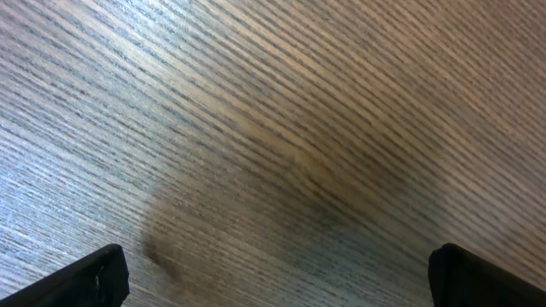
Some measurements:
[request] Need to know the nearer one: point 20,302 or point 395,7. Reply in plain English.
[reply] Point 20,302 is closer to the camera.
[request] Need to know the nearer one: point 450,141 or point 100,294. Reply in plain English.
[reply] Point 100,294 is closer to the camera.
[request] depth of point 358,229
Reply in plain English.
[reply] Close to 0.12 m.
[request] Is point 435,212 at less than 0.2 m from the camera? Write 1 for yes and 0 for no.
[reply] 1
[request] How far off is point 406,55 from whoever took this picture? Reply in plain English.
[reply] Looks like 0.11 m.
